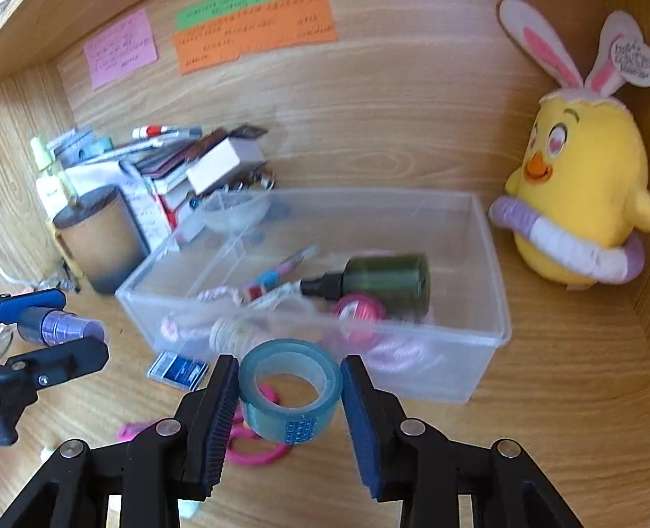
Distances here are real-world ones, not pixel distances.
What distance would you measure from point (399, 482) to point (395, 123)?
35.7 centimetres

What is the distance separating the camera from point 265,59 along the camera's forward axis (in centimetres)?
32.8

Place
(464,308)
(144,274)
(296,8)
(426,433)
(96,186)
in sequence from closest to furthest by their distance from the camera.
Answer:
(426,433) → (144,274) → (464,308) → (296,8) → (96,186)

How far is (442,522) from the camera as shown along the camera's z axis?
45 mm

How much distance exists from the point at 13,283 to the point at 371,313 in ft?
1.702

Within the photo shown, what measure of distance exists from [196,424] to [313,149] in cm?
36.5

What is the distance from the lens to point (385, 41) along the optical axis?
28.8cm

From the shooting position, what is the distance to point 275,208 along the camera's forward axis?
31.8 cm

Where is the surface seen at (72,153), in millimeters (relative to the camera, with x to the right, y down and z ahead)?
(-375, -178, 369)

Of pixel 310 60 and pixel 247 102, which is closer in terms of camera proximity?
pixel 310 60

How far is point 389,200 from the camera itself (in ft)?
0.929

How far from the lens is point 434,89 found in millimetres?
308

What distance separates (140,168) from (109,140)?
0.204 meters

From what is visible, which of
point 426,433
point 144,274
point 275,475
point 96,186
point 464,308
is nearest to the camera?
point 426,433

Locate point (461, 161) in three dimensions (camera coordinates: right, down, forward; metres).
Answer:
(0.161, -0.119, 0.348)

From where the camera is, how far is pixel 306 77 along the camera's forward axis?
1.096 feet

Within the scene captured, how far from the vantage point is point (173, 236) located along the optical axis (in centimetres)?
26.4

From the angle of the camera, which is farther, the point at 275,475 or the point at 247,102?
the point at 247,102

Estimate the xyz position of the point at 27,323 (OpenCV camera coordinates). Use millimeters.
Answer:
(-181, 34, 138)

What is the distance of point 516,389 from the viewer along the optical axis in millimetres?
190

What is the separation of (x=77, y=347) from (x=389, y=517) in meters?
0.185

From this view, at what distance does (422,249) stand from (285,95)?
23.5cm

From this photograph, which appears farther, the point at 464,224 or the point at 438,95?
the point at 438,95
